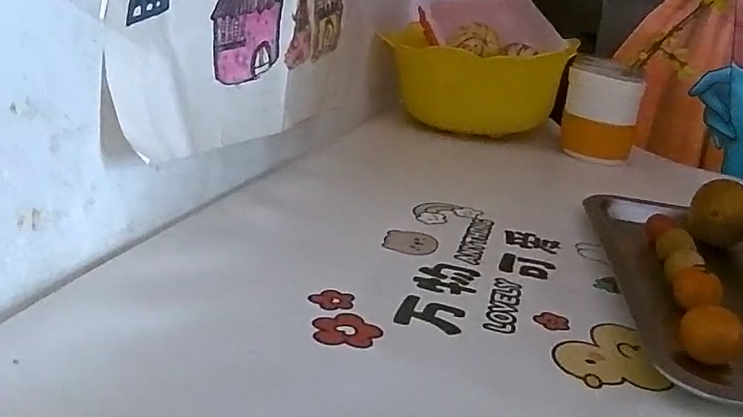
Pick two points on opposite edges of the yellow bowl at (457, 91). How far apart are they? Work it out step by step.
True span ≈ 16.6 cm
Edges: (398, 73), (556, 91)
Span in pixels = √((556 − 398)² + (91 − 73)²) = 159 px
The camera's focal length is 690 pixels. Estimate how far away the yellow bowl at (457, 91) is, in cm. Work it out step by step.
Depth = focal length × true span ÷ span in pixels = 690 × 16.6 ÷ 159 = 72.0 cm
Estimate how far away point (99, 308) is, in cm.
28.2
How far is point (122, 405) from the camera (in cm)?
22.6
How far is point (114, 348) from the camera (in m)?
0.26
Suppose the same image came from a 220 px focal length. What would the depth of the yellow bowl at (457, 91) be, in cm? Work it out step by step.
Depth = focal length × true span ÷ span in pixels = 220 × 16.6 ÷ 159 = 23.0 cm
